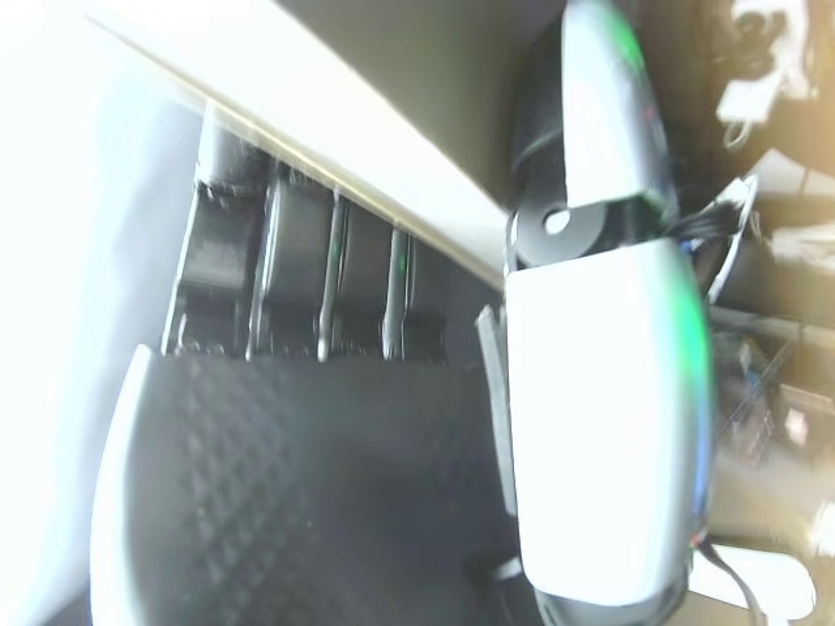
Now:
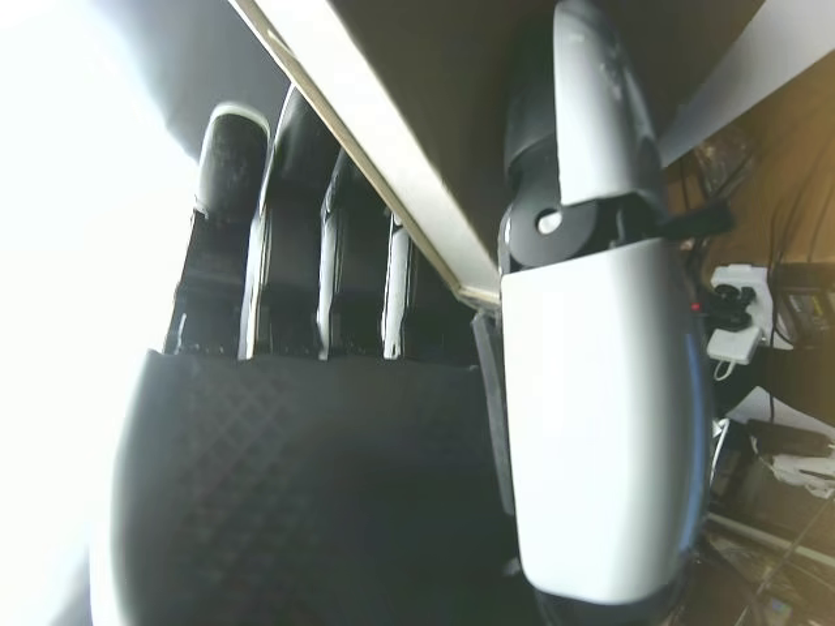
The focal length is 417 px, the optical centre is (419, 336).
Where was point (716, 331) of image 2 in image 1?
[731, 90]
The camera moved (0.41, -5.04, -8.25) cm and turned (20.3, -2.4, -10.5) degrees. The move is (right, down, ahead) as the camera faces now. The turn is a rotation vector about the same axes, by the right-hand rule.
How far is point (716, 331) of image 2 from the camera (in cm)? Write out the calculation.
Same point in image 1: (731, 90)
Lens distortion: too large to triangulate
Depth by eye: about 78.2 cm
